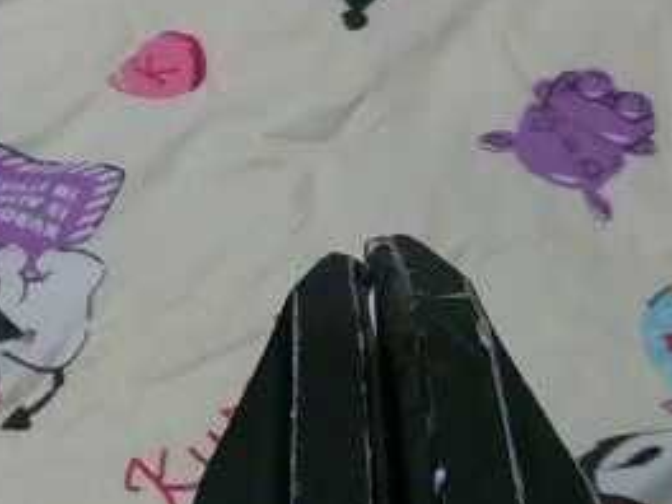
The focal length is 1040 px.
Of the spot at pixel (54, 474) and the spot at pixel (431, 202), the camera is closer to the spot at pixel (54, 474).
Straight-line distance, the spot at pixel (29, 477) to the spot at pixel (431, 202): 0.27 metres.
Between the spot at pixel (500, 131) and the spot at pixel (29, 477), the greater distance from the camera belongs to the spot at pixel (500, 131).
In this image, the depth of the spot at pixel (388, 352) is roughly 0.09 metres.
